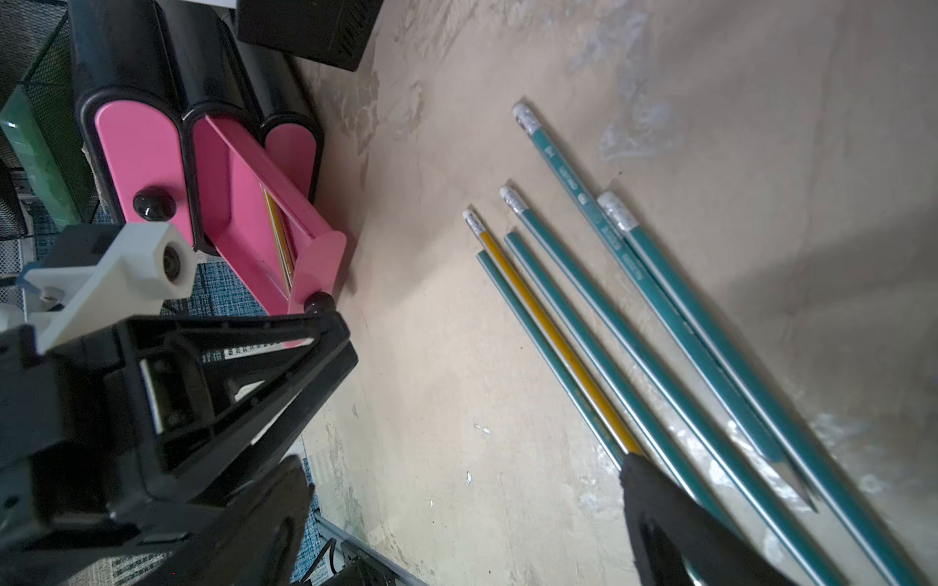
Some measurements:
Can you see if the yellow pencil located at x=587, y=385 is left of the fingertips? Yes or no?
No
Can you see if the round black knob located at x=154, y=206 is left of the fingertips? Yes or no?
Yes
If we only count the gripper's forward direction, how far is the round black knob located at x=154, y=206 from the fingertips?
Approximately 24.6 cm
Still short of the yellow pencil located at x=587, y=385 after the jaws advance 14 cm straight ahead? Yes or no?
No
